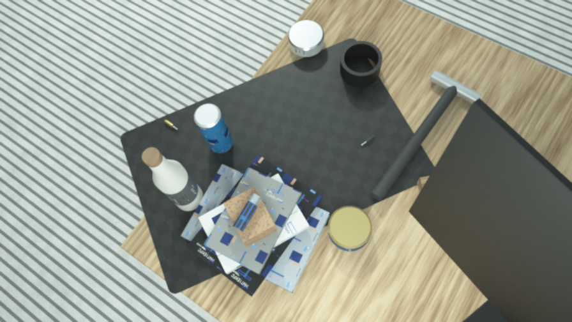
sensor-to-bottle at (x=173, y=180) distance: 828 millimeters
the can at (x=306, y=38) observed depth: 1064 millimeters
pixel (x=170, y=83) distance from viewpoint: 1817 millimeters
depth offset pixel (x=285, y=266) relative to pixel (x=460, y=142): 381 millimeters
depth at pixel (x=436, y=132): 989 millimeters
